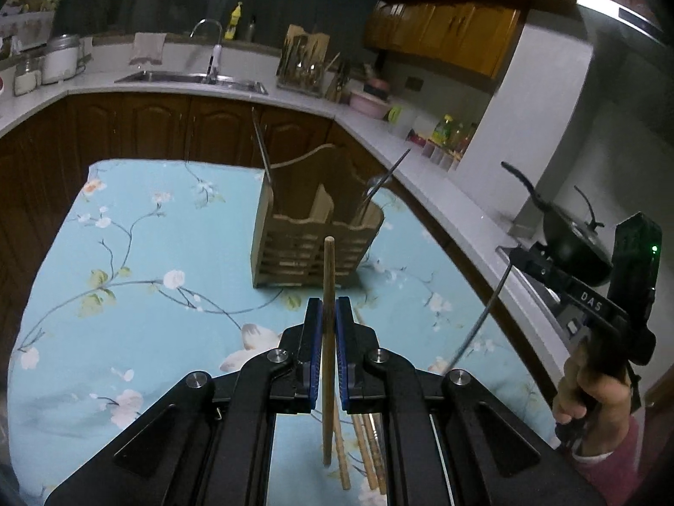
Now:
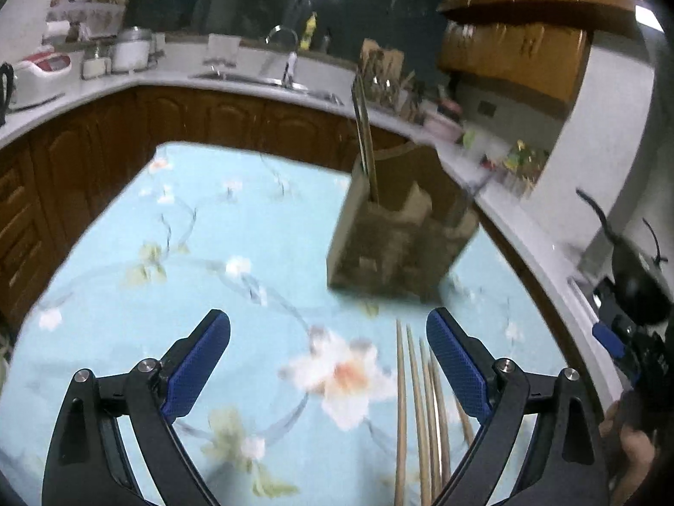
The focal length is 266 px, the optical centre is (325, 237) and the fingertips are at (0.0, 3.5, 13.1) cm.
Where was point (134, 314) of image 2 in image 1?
[97, 338]
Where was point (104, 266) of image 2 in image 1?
[63, 299]
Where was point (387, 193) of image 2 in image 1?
[293, 198]
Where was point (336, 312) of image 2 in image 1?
[262, 307]
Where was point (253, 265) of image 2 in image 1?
[187, 276]
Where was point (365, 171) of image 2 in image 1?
[269, 181]
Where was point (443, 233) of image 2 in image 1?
[348, 230]
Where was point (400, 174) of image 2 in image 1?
[306, 177]
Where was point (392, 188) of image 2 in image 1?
[298, 193]
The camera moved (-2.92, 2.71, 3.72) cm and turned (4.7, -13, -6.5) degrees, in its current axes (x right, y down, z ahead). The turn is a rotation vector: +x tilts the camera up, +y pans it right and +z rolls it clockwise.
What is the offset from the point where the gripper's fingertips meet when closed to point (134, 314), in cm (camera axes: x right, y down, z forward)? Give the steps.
Match in image 1: (97, 338)
Lens distortion: too large to triangulate
Estimated depth ~ 20.0 cm
Right of the camera ~ -18.6 cm
Down from the camera ~ 7.4 cm
From the fingertips = (right, down, depth) - fingertips = (-18.6, 7.4, 20.0) - (0.0, 3.5, 13.1) = (-18.6, 3.9, 6.9) cm
If I closed now, would that point be between the fingertips? no
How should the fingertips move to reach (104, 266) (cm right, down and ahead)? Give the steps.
Match in image 1: (63, 299)
Lens distortion: too large to triangulate
Estimated depth ~ 22.2 cm
Right of the camera ~ -25.1 cm
Down from the camera ~ 3.3 cm
From the fingertips = (right, down, depth) - fingertips = (-25.1, 3.3, 22.2) - (0.0, 3.5, 13.1) = (-25.1, -0.2, 9.1) cm
If I closed now, would that point be between the fingertips? no
